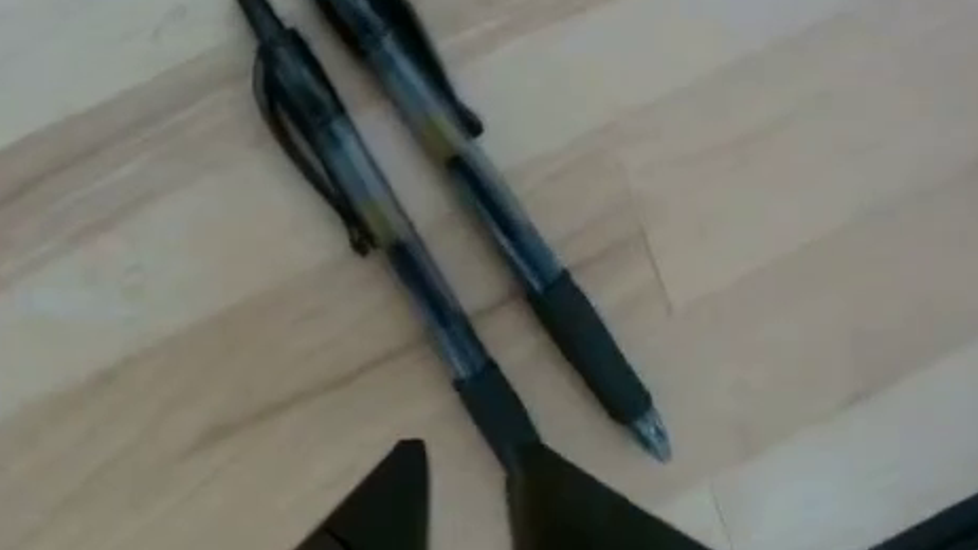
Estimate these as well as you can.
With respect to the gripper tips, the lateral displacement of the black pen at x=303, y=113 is 29 millimetres to the left.
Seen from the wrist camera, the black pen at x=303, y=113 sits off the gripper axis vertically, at 51 millimetres up.
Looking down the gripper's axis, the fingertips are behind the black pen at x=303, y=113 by 49 millimetres.
